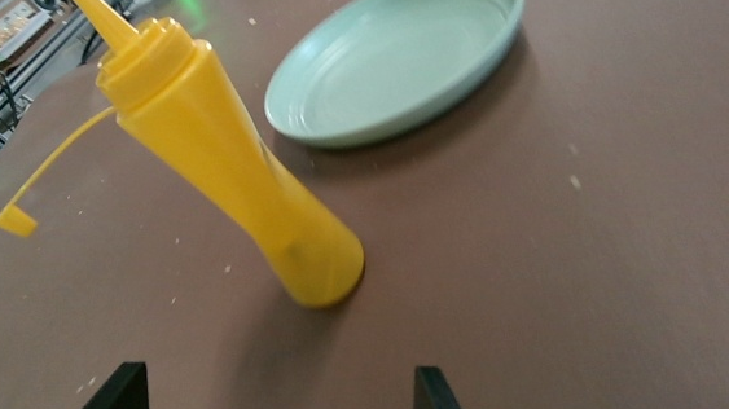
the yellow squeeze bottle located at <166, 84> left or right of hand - Left
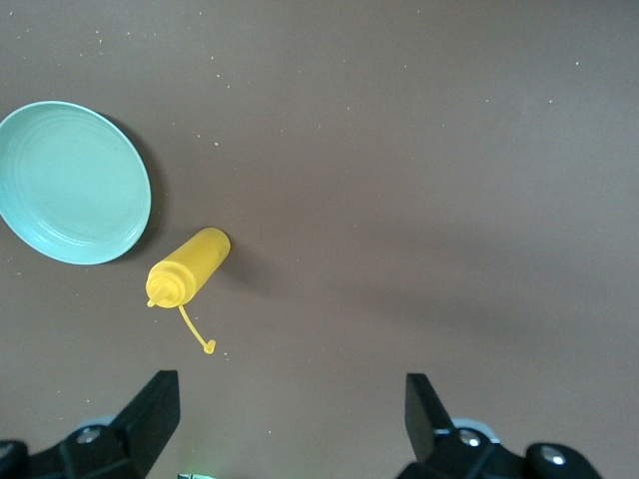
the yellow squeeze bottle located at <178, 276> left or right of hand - Left
